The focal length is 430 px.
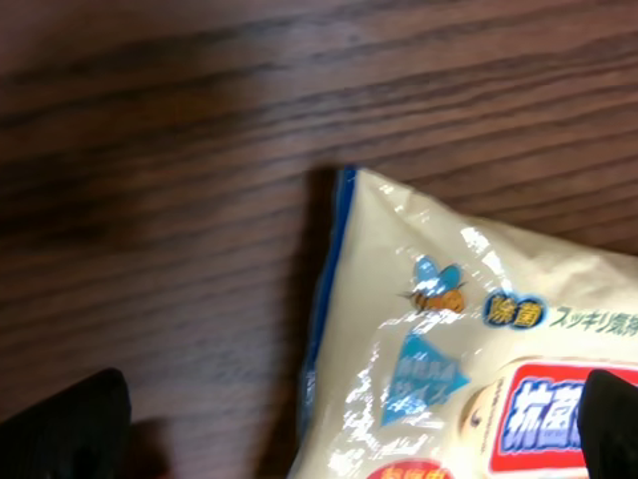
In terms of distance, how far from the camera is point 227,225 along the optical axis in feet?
0.426

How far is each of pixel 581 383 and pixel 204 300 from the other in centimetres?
13.0

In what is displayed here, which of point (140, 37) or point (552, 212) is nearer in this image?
point (140, 37)

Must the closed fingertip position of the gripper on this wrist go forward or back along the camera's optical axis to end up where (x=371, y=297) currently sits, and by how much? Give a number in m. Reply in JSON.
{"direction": "forward", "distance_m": 0.023}

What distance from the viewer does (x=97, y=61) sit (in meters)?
0.110

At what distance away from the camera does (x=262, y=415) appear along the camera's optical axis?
0.503 feet

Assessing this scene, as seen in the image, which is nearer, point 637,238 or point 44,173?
point 44,173

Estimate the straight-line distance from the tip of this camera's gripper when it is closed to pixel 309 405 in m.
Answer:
0.039

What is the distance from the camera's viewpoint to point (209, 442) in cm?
15.2

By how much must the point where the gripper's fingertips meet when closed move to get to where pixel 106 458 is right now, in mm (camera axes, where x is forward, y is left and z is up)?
(-6, 47, -10)

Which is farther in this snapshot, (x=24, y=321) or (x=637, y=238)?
(x=637, y=238)

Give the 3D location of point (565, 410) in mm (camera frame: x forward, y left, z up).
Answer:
(145, -86, -60)

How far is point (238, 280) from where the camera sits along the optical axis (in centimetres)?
13.6

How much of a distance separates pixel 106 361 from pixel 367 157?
101 mm

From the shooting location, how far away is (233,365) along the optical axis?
144mm

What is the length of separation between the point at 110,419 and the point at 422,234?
85 mm

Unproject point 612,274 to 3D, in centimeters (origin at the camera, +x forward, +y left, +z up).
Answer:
(13.2, -9.4, -1.1)

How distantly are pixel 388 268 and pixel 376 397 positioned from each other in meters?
0.040

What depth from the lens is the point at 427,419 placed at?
0.132m

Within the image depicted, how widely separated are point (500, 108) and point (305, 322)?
9.5 centimetres

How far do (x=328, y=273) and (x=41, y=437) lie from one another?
0.072 meters

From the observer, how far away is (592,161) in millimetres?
151

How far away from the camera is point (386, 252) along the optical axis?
0.117 m

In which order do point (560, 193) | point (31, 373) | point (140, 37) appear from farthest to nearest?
point (560, 193) > point (31, 373) > point (140, 37)

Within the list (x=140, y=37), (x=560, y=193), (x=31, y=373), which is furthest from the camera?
(x=560, y=193)

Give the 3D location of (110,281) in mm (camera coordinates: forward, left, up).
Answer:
(127, 59, -12)

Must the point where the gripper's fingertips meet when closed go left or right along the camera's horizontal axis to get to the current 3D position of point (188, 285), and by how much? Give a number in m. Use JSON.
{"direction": "left", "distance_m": 0.044}
